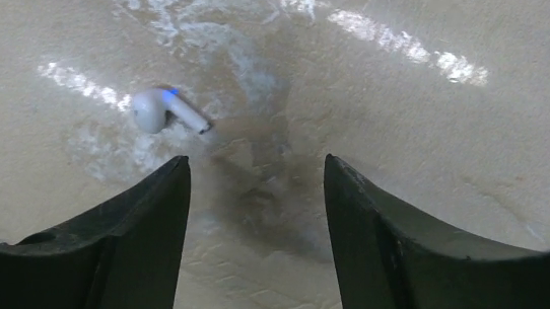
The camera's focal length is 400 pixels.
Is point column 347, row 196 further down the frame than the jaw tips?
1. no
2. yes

2

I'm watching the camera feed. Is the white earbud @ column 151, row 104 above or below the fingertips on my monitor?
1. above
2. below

1

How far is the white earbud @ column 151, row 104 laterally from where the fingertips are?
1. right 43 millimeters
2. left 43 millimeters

2

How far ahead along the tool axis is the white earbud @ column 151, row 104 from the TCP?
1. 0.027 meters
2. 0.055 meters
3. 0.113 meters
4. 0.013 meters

1

